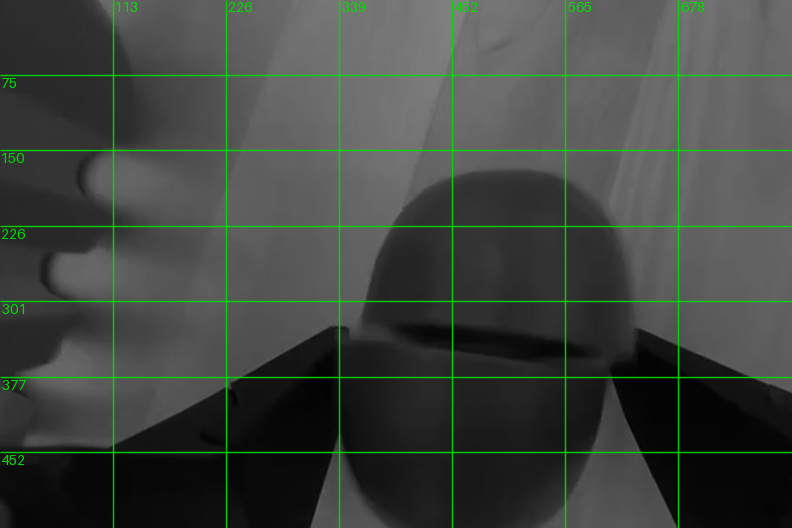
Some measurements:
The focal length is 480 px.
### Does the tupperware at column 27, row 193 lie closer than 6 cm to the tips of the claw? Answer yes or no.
no

